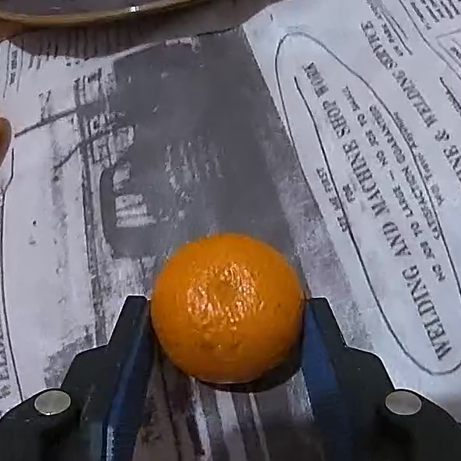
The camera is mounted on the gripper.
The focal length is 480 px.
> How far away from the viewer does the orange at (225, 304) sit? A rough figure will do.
10 centimetres.
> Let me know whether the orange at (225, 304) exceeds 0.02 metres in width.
Yes.
